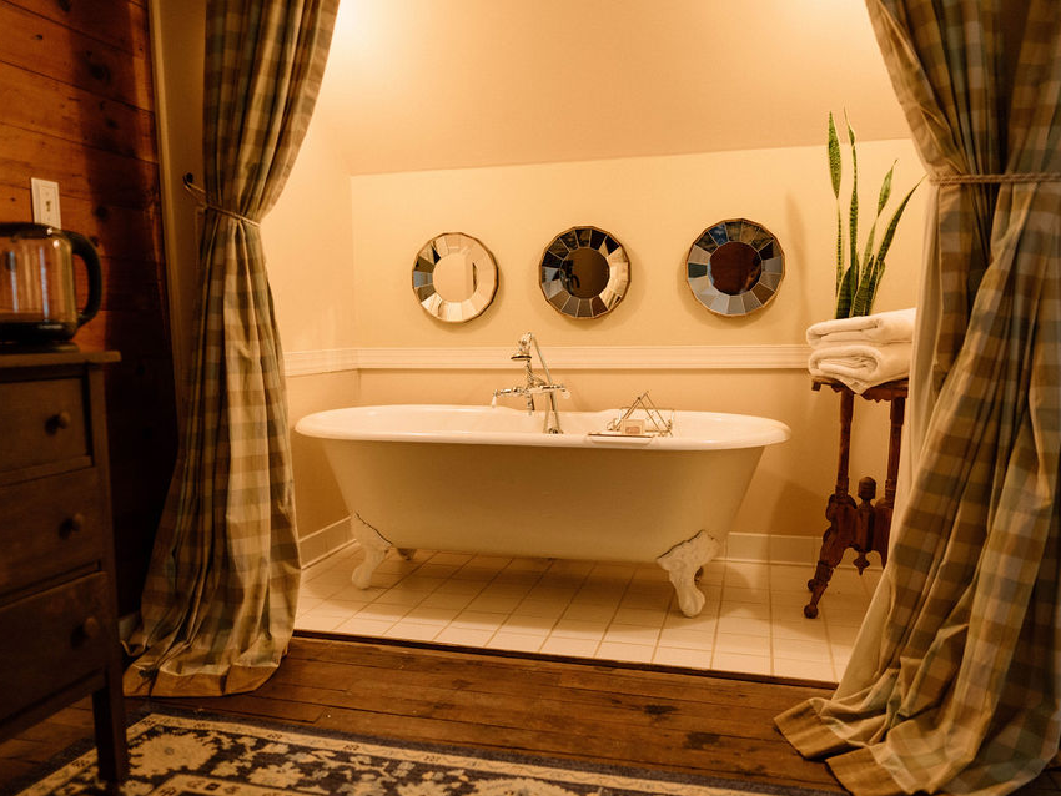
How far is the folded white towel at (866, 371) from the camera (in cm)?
248.6
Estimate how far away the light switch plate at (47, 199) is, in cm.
217.4
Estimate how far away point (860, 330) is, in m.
2.44
